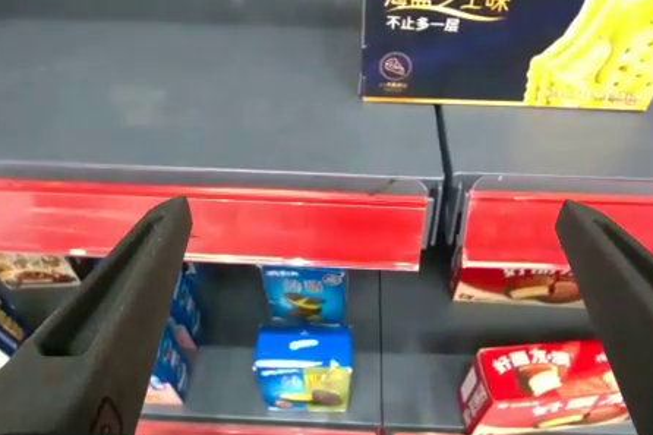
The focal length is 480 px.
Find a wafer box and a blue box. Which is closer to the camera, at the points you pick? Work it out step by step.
Wafer box: pixel (523, 35), depth ≈ 23.8 cm
Blue box: pixel (302, 353), depth ≈ 47.1 cm
Comparison: 23.8 < 47.1
Closer: wafer box
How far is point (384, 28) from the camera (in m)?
0.242
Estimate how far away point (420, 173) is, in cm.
23.5
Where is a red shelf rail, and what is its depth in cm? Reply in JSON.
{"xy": [259, 226], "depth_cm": 23.8}
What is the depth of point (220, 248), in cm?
24.4
